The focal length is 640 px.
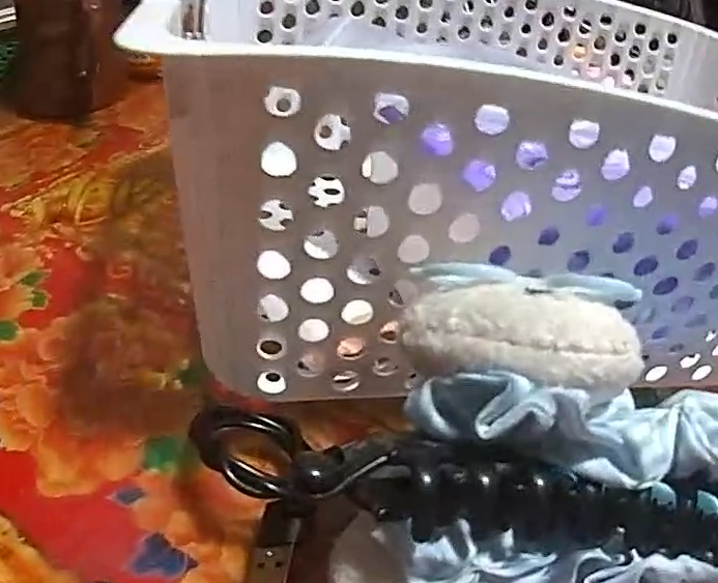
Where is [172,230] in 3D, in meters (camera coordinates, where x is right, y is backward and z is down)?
(-0.090, -0.301, -0.032)

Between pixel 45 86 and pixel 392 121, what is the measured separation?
365 mm

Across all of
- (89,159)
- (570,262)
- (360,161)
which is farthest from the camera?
(89,159)

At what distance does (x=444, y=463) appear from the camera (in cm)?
12.2

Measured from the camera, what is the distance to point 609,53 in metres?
0.335

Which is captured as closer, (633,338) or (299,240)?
(633,338)

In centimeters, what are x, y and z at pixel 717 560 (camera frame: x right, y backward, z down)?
(8.1, -11.7, 5.7)

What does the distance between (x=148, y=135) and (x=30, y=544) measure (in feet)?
0.959

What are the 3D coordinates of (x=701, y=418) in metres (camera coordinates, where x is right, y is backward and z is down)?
(0.077, -0.127, 0.026)

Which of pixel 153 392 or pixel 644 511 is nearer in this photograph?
pixel 644 511

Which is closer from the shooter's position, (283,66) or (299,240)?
(283,66)

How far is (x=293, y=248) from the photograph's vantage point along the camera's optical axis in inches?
6.27

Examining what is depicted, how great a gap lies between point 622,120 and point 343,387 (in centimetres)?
11.5

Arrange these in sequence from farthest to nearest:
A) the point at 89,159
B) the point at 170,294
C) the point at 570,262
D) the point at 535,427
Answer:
1. the point at 89,159
2. the point at 170,294
3. the point at 570,262
4. the point at 535,427

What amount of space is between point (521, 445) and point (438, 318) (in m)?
0.030

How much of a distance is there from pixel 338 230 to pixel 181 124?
0.150 feet

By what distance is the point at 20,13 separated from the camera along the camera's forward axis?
37.5cm

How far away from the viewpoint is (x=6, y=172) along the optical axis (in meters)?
0.344

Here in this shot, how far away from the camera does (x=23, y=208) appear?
310 mm

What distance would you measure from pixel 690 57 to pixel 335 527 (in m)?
0.337

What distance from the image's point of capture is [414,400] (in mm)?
125

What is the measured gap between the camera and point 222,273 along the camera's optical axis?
16.7 centimetres

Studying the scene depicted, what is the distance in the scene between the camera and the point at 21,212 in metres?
0.306
